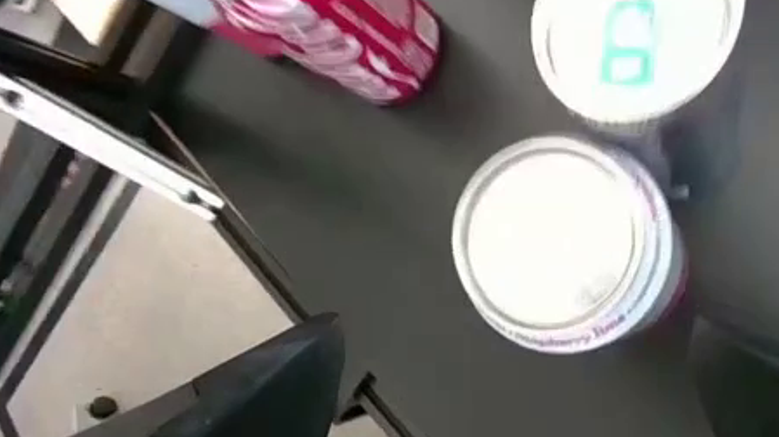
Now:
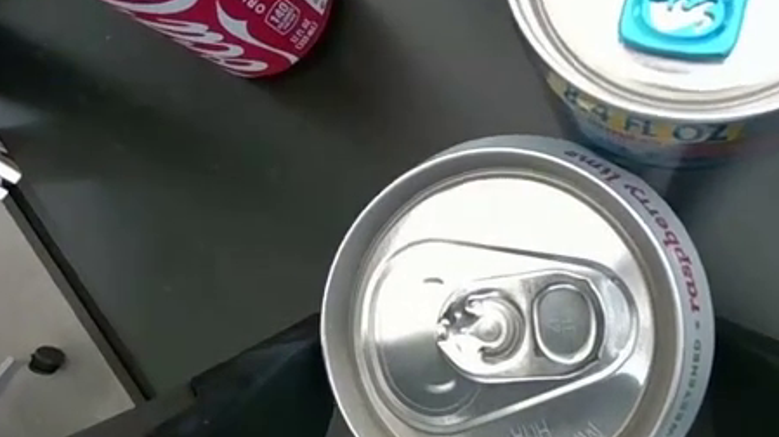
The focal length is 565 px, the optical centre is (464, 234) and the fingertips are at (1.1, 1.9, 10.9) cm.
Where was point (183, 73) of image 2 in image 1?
[337, 108]
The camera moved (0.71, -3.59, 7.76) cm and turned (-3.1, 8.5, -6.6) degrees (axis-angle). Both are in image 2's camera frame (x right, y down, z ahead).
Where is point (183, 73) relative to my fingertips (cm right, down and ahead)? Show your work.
In image 1: (337, 108)
Lens distortion: small
Without the rotation = (337, 108) rotated by (3.1, -8.5, 6.6) degrees = (261, 49)
Disparity in x = 261 - 183 = 78 px
Pixels from centre = 261 - 464 = -203 px
Depth = (focal length × move right - pixels from centre × move ahead) / disparity = (565 × 0.71 - (-203) × 7.76) / 78 = (401.15 - (-1575.28)) / 78 = 1976.43 / 78 = 25.3 cm
Right of the camera = (x - centre x) × depth / focal length = (183 - 464) × 25.3 / 565 = -12.6 cm
Down from the camera = (y - centre y) × depth / focal length = (73 - 234) × 25.3 / 565 = -7.2 cm
Offset = (right, down, depth) - fingertips = (-12.6, -7.2, 25.3) - (1.1, 1.9, 10.9) = (-13.7, -9.1, 14.4) cm
Would closing now pinch that exact spot? no
